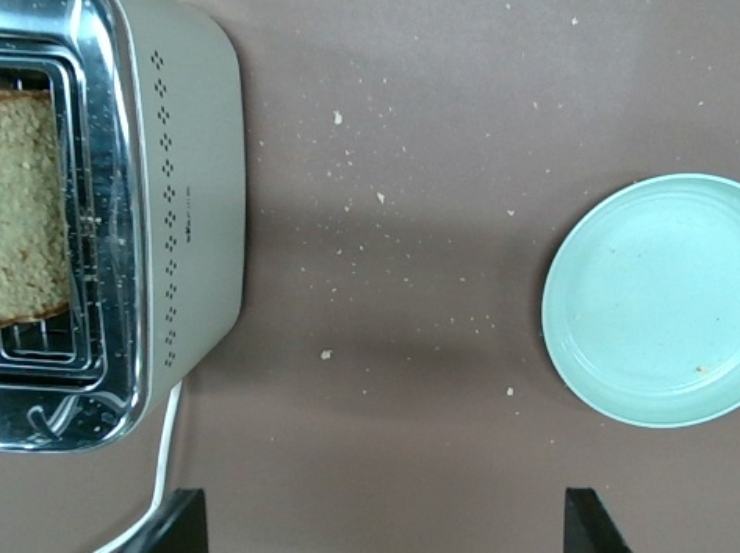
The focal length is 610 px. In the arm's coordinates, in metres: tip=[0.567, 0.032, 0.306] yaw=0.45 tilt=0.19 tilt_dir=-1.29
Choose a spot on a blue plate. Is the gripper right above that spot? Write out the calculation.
Blue plate: at (676, 300)
Going straight down, the gripper lands at: (424, 244)
Error right in the picture ~ 0.195 m
Error up in the picture ~ -0.045 m
Picture right, in the arm's axes = (cos(yaw), sin(yaw)) = (cos(0.45), sin(0.45)) = (0.900, 0.435)
Picture up, in the arm's axes = (-sin(yaw), cos(yaw)) = (-0.435, 0.900)
Move = error right * picture right + error up * picture up = 0.195 * (0.900, 0.435) + (-0.045) * (-0.435, 0.900) = (0.195, 0.044) m
Target = tip + move = (0.567, 0.032) + (0.195, 0.044) = (0.762, 0.076) m
Length of the move = sqrt(0.195**2 + 0.044**2) = 0.200 m
Lined up (within 0.02 m)? 0.200 >= 0.02, so no
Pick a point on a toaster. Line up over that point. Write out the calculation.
Toaster: at (136, 69)
Going straight down, the gripper lands at: (424, 244)
Error right in the picture ~ -0.123 m
Error up in the picture ~ 0.122 m
Picture right, in the arm's axes = (cos(yaw), sin(yaw)) = (cos(0.45), sin(0.45)) = (0.900, 0.435)
Picture up, in the arm's axes = (-sin(yaw), cos(yaw)) = (-0.435, 0.900)
Move = error right * picture right + error up * picture up = -0.123 * (0.900, 0.435) + 0.122 * (-0.435, 0.900) = (-0.164, 0.056) m
Target = tip + move = (0.567, 0.032) + (-0.164, 0.056) = (0.403, 0.088) m
Length of the move = sqrt((-0.164)**2 + 0.056**2) = 0.173 m
Already lined up (within 0.02 m)? 0.173 >= 0.02, so no
